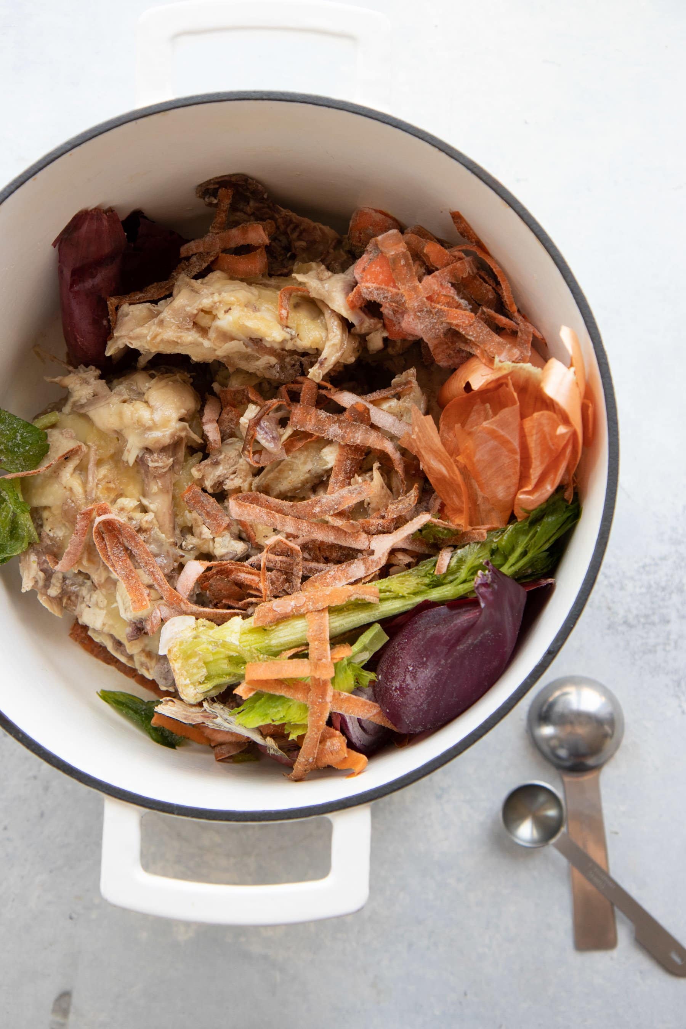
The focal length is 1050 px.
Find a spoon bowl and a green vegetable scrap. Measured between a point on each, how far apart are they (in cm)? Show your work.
Spoon bowl: at (576, 723), depth ≈ 50.3 cm
Green vegetable scrap: at (397, 597), depth ≈ 39.7 cm
Gap across the image ≈ 11.4 cm
Depth gap = 50.3 - 39.7 = 10.6 cm
Total distance = sqrt(gap across the image^2 + depth gap^2) = sqrt(11.4^2 + 10.6^2) = 15.6 cm
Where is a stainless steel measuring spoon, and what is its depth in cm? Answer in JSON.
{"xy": [579, 762], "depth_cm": 50.8}
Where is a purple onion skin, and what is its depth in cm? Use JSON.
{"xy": [448, 654], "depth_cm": 38.3}
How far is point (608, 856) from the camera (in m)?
0.515
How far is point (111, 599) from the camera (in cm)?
42.4
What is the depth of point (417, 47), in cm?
51.8
